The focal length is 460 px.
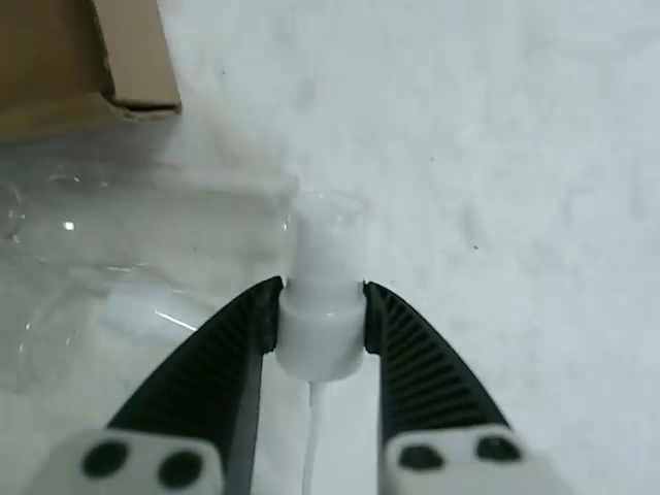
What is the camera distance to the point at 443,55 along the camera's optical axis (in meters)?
0.160

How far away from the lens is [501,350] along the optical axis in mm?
183

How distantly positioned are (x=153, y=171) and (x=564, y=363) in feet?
0.569

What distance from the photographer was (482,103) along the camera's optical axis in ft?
0.534

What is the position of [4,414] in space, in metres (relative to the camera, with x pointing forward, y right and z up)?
(0.199, -0.145, -0.072)

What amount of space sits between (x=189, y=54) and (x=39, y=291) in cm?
11.0

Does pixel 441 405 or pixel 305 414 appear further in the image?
pixel 305 414

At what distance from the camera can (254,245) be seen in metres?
0.175

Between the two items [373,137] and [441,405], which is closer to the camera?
[441,405]

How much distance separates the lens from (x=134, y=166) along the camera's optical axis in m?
0.170

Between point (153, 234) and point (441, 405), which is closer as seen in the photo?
point (441, 405)

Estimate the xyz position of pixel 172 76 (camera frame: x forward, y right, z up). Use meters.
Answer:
(0.164, -0.059, 0.060)

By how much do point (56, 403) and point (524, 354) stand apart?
195 mm

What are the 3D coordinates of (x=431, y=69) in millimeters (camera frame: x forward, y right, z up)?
(161, 31, 61)

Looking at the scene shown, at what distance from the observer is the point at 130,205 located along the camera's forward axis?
0.568 feet

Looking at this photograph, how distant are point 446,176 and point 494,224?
0.026 m

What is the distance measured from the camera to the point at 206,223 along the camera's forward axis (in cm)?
17.4

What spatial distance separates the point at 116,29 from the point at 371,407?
16.0 cm

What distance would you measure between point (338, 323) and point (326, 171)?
0.214ft

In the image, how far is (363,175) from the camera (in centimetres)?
16.9

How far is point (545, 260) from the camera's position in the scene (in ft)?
0.574
